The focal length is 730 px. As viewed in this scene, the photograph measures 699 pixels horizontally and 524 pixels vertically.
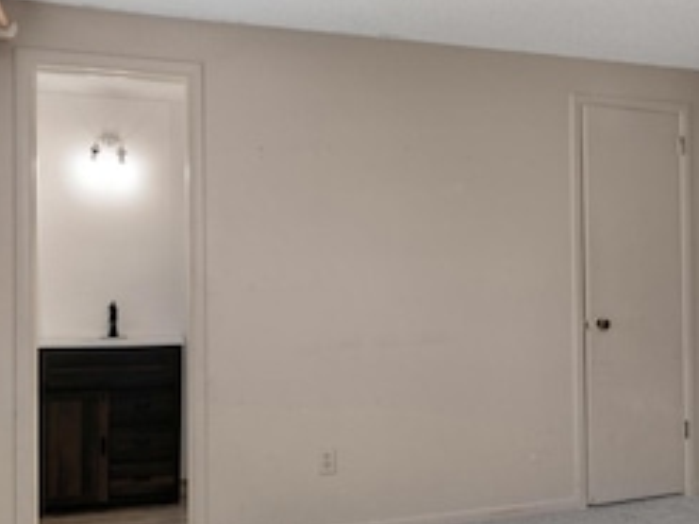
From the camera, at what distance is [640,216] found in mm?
3946

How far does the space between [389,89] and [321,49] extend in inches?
14.9

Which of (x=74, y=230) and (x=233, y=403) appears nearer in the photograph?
(x=233, y=403)

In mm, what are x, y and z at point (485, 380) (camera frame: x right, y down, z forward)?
(700, 612, 3664)

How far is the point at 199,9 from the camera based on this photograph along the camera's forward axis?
10.7ft

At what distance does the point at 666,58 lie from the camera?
12.8ft

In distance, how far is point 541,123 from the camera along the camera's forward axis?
3.82 metres

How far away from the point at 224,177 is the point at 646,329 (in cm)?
239

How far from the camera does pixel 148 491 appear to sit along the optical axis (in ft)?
13.2

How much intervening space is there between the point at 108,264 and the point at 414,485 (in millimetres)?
2402

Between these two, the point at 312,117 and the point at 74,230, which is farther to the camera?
the point at 74,230

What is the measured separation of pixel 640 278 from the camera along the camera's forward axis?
12.9 feet

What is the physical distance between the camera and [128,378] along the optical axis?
4.02 metres

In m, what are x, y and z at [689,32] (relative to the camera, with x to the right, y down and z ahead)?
(1.66, -1.11, 3.52)

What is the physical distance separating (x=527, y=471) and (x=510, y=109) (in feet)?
6.16

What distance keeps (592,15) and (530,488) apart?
2328mm

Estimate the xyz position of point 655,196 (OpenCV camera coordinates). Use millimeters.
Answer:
(1694, -351, 3966)

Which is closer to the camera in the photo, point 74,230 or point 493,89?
point 493,89

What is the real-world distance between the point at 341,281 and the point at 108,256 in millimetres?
1875

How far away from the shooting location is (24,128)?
3.16 m

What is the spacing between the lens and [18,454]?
122 inches
